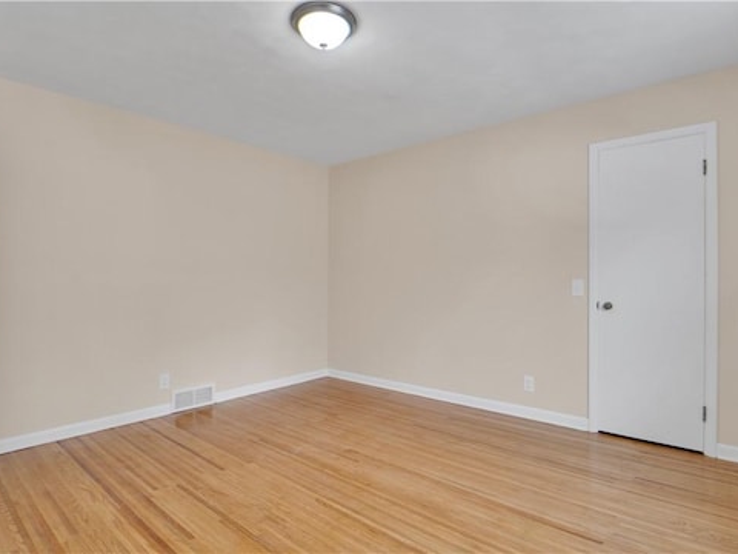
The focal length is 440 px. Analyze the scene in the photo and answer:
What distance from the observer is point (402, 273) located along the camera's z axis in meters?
4.64

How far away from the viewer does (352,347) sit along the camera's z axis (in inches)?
199

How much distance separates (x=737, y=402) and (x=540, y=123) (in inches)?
94.1

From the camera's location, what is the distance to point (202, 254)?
13.1 ft

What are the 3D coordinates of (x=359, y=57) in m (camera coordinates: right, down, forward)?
(-0.07, -1.34, 2.69)

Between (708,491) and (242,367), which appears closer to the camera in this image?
(708,491)

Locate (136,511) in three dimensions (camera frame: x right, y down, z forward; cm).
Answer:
(-118, 118, 217)

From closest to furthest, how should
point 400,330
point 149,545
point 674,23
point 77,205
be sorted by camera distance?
point 149,545
point 674,23
point 77,205
point 400,330

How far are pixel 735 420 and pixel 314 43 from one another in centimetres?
343

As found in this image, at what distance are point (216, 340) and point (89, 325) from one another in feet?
3.57

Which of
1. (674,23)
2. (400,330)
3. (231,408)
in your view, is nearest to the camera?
(674,23)

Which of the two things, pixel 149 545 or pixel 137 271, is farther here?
pixel 137 271

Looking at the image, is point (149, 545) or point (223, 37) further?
point (223, 37)

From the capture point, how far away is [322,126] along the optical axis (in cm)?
390

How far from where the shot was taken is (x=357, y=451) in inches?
118

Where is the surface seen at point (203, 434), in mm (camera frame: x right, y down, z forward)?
(-1239, 1177, 3240)

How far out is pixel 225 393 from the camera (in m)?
4.12

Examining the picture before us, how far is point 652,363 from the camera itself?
3.18m

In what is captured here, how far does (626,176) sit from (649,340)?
119 centimetres

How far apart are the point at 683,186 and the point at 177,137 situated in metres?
3.93

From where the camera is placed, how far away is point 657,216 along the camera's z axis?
316 centimetres

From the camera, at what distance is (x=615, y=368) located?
3.33 meters

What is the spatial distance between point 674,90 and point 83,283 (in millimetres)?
4448
